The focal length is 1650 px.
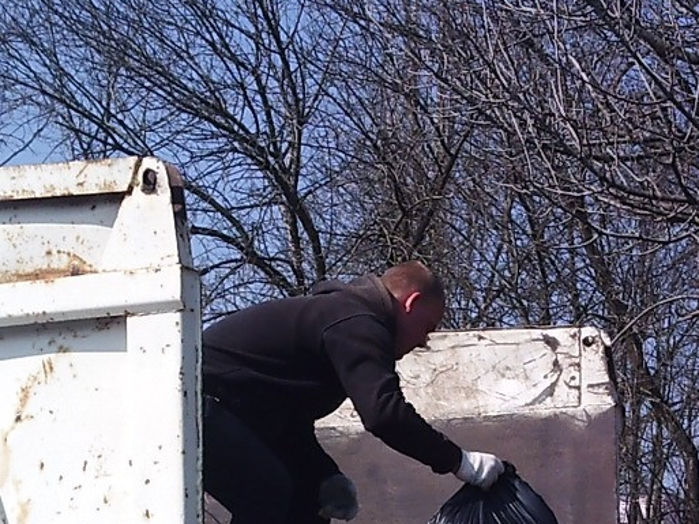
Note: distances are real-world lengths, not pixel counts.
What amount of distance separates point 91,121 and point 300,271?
2.51 meters

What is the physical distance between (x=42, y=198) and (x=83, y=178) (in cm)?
11

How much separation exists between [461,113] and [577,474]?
125 inches

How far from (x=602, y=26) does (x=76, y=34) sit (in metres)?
8.67

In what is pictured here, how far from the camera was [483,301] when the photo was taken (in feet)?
36.4

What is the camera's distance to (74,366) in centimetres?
352

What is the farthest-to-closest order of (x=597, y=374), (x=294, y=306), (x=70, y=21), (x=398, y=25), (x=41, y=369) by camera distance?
(x=70, y=21) > (x=398, y=25) > (x=597, y=374) > (x=294, y=306) > (x=41, y=369)

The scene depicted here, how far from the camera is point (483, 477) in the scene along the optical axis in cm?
410

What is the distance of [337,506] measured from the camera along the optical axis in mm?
4629

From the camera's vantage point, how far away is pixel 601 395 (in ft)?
17.8

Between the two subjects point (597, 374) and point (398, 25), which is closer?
point (597, 374)

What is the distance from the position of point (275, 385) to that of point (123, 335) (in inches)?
36.7

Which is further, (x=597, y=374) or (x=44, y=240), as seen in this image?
(x=597, y=374)

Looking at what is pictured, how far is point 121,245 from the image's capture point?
3.50 meters

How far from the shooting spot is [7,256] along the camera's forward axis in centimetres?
360

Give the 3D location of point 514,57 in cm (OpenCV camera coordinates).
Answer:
(67, -83, 685)

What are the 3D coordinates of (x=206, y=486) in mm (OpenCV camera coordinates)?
(-374, 588, 4289)

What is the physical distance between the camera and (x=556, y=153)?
6323 millimetres

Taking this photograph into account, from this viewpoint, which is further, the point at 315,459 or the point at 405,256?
the point at 405,256

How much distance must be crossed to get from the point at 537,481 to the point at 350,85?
7.77 meters

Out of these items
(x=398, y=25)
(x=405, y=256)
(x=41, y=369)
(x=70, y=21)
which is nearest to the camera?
(x=41, y=369)

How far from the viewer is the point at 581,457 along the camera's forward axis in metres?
5.40

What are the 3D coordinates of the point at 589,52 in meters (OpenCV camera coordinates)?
(0.98, -0.85, 6.85)
